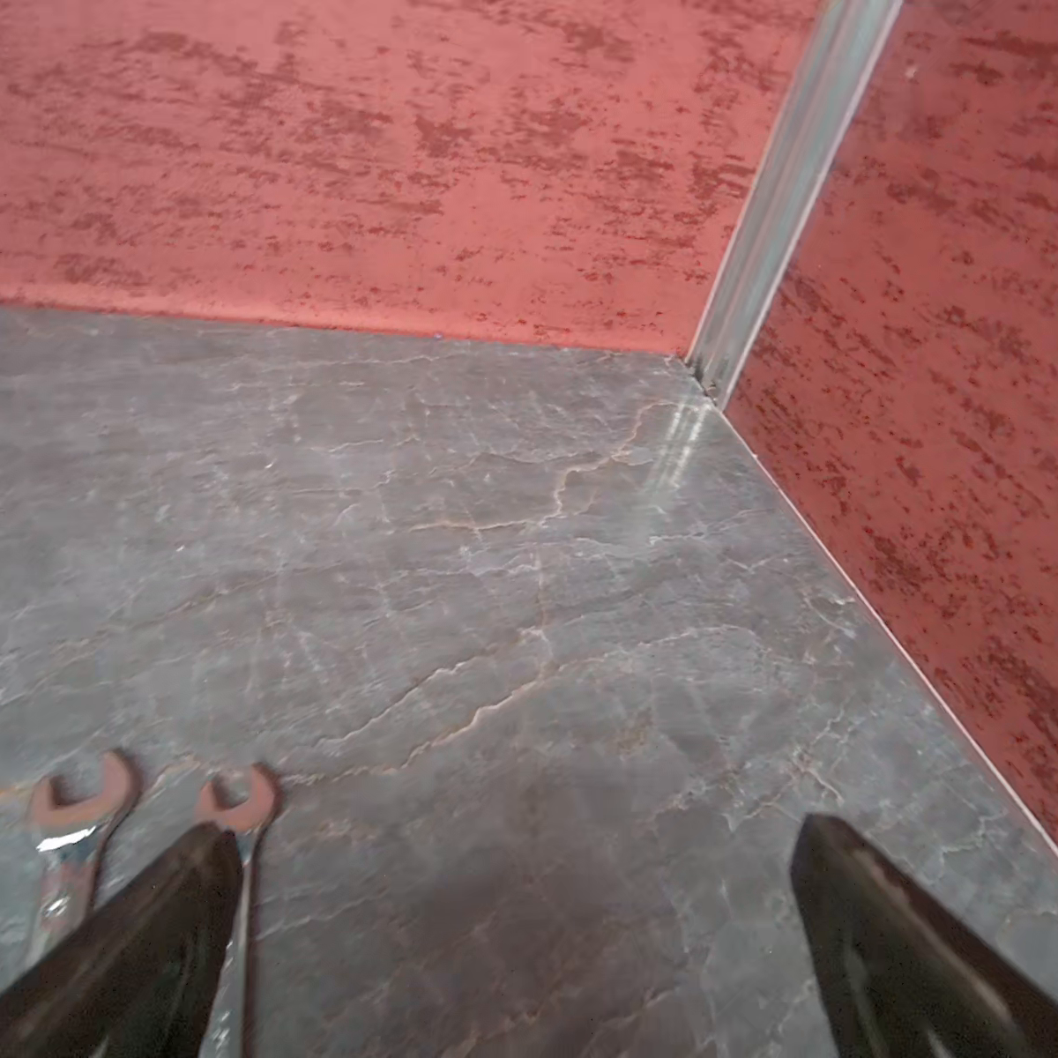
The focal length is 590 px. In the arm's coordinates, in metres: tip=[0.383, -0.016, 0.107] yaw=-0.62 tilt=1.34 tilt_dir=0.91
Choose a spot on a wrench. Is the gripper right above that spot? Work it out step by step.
Wrench: at (74, 828)
Going straight down, the gripper lands at: (454, 1026)
Error right in the picture ≈ -0.115 m
Error up in the picture ≈ 0.039 m
Picture right, in the arm's axes = (cos(yaw), sin(yaw)) = (cos(-0.62), sin(-0.62)) = (0.814, -0.581)
Picture up, in the arm's axes = (-sin(yaw), cos(yaw)) = (0.581, 0.814)
Move = error right × picture right + error up × picture up = -0.115 × (0.814, -0.581) + 0.039 × (0.581, 0.814) = (-0.071, 0.099) m
Target = tip + move = (0.383, -0.016) + (-0.071, 0.099) = (0.312, 0.083) m
Length of the move = √((-0.071)² + 0.099²) = 0.122 m
Lined up (within 0.02 m)? 0.122 ≥ 0.02, so no
